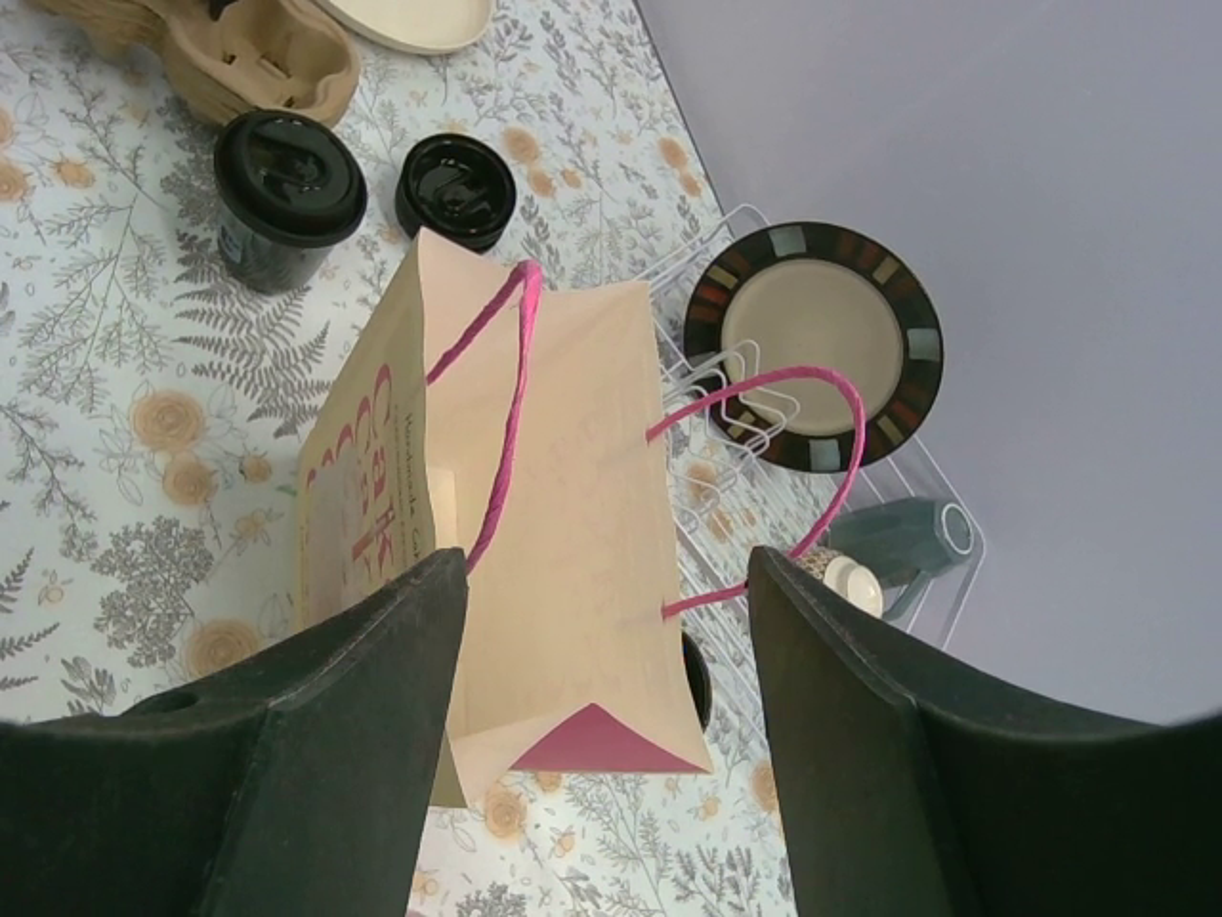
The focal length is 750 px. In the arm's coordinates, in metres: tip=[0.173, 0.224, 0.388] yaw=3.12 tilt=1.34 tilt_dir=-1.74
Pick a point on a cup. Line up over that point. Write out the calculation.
Cup: at (291, 182)
Going straight down, the gripper lands at: (264, 721)
Offset right in the picture ≈ -0.058 m (measured in the arm's xy plane; from this camera angle, the point appears right of the landing spot)
Offset up in the picture ≈ 0.290 m
Picture right, in the arm's axes = (cos(yaw), sin(yaw)) = (cos(3.12), sin(3.12)) = (-1.000, 0.022)
Picture up, in the arm's axes = (-sin(yaw), cos(yaw)) = (-0.022, -1.000)
Move = offset right × picture right + offset up × picture up = -0.058 × (-1.000, 0.022) + 0.290 × (-0.022, -1.000) = (0.052, -0.291) m
New position = tip + move = (0.173, 0.224) + (0.052, -0.291) = (0.225, -0.067) m
Length of the move = √(0.052² + (-0.291)²) = 0.296 m
Already lined up (within 0.02 m)? 0.296 ≥ 0.02, so no
